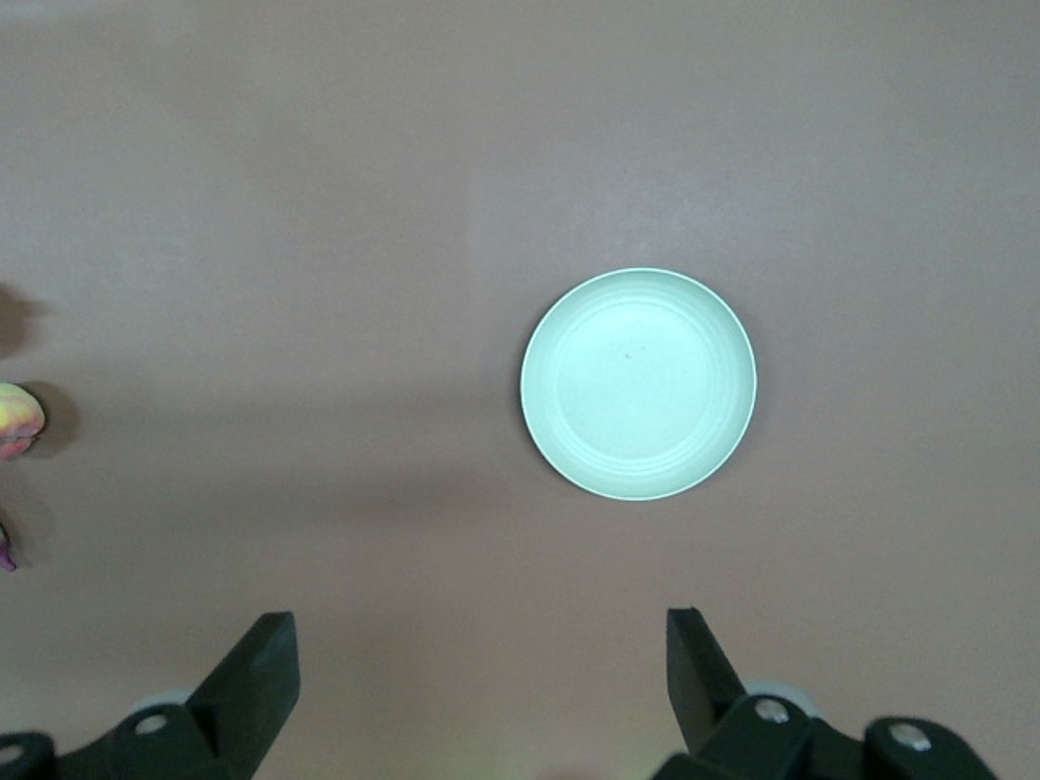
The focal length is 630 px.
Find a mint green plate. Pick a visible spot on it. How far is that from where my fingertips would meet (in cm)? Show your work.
Where the fingertips would meet: pixel (482, 621), depth: about 16.4 cm
Mint green plate: pixel (637, 382), depth: about 61.2 cm
Ahead = object depth - fingertip depth = 61.2 - 16.4 = 44.8 cm
Right of the fingertips: about 12.1 cm
Down from the fingertips: about -6.9 cm
Straight-line distance = sqrt(ahead^2 + right^2 + down^2) = sqrt(44.8^2 + 12.1^2 + (-6.9)^2) = 46.9 cm
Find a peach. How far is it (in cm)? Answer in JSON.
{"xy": [18, 420], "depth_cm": 59.6}
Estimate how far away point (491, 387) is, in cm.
62.3
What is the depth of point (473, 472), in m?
0.637
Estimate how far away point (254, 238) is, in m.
0.609
